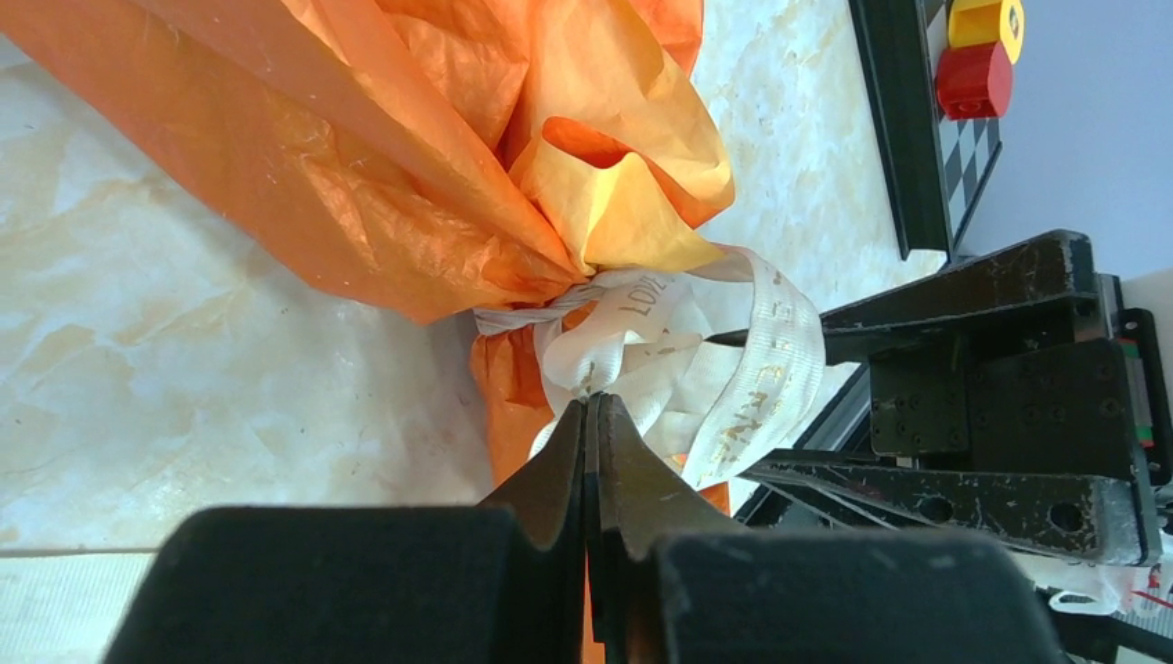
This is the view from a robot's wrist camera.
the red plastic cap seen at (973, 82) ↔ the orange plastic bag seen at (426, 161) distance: 427 millimetres.
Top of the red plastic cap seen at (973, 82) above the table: 71 millimetres.
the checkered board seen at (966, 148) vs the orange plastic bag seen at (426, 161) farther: The checkered board.
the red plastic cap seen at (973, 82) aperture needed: 55 millimetres.
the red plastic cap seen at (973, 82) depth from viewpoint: 396 millimetres.
